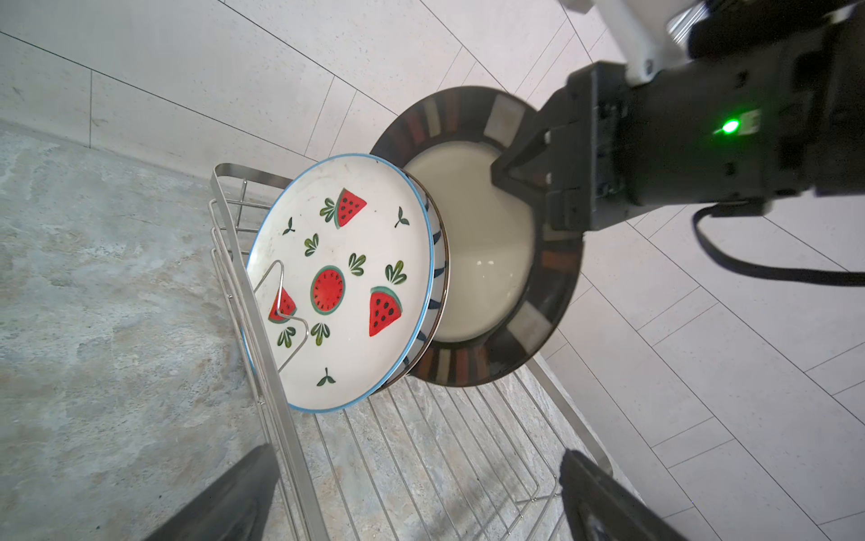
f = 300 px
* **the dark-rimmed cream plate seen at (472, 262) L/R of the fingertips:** Right
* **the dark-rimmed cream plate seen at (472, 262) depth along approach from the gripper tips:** 17 cm
